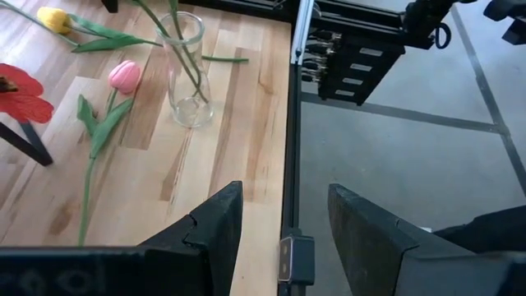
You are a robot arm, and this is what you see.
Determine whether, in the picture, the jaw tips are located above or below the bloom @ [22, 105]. Below.
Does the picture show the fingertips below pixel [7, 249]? No.
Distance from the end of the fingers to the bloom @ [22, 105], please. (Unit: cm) 11.5 cm.
